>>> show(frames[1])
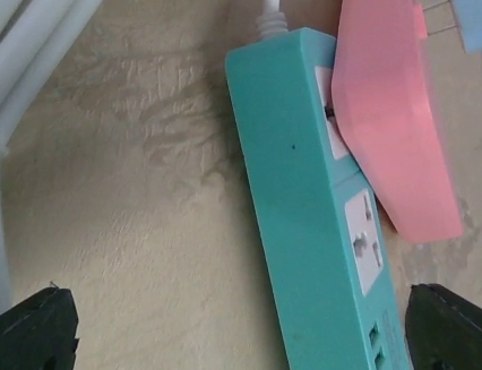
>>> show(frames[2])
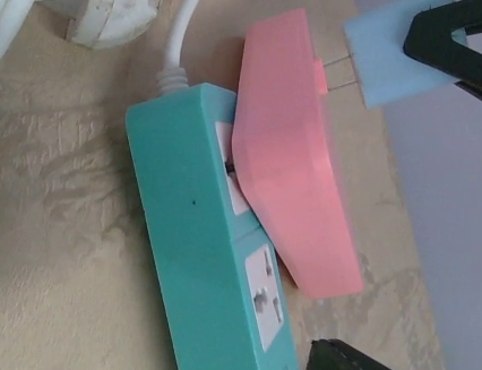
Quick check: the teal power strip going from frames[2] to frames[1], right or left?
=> right
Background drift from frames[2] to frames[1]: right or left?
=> right
